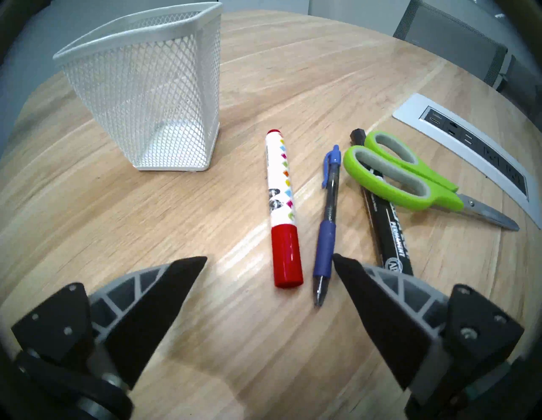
1. Going left to right through the image, is the red cap at x=287, y=257 the first of the scissors and the red cap at x=287, y=257 you would count?
Yes
2. Where would you grab the scissors, its left or right side, to pull it in toward the middle of the image?
Left
